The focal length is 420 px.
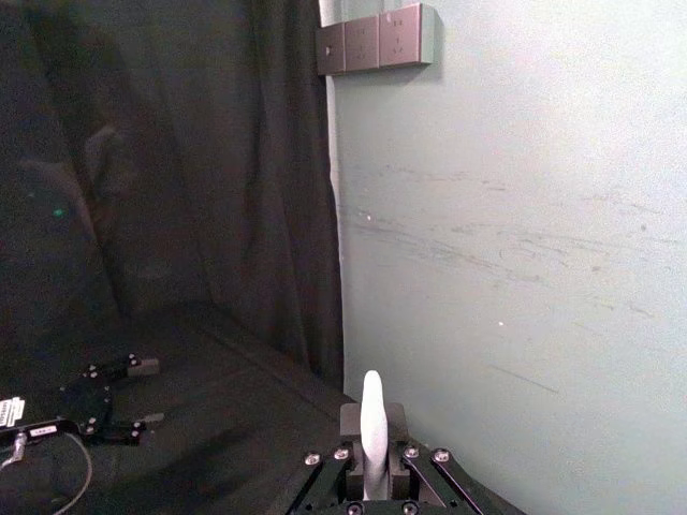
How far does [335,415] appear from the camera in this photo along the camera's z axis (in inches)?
22.99

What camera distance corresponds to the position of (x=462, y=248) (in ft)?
2.550

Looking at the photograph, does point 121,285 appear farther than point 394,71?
Yes

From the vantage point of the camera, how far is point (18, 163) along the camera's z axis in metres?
0.726

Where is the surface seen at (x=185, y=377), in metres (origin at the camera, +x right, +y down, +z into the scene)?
(-0.258, 0.195, 0.691)

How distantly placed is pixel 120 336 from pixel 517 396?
76.9 centimetres

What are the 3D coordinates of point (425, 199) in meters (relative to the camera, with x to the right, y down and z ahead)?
(0.159, -0.113, 0.809)

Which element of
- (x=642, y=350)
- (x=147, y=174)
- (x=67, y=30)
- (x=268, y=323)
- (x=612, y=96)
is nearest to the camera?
(x=612, y=96)

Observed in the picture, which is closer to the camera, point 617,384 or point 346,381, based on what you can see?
point 617,384

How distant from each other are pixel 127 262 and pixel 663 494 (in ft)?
3.366

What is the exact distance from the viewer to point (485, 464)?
86.2 cm

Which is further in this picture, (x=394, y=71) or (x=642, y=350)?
(x=394, y=71)

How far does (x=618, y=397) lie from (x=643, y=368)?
66mm

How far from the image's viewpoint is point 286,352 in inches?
42.35

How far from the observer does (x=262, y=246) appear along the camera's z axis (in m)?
0.984

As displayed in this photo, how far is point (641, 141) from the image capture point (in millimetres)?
539

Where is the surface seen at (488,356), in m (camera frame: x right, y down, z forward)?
(0.275, 0.185, 0.792)

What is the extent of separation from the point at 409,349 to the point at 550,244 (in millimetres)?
402

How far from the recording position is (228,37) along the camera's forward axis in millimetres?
830

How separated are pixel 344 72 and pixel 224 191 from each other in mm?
353

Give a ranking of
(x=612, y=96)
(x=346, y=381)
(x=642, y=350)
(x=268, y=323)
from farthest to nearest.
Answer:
(x=346, y=381), (x=268, y=323), (x=642, y=350), (x=612, y=96)

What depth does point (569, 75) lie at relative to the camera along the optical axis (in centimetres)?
58.0

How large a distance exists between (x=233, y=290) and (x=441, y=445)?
59.4 cm
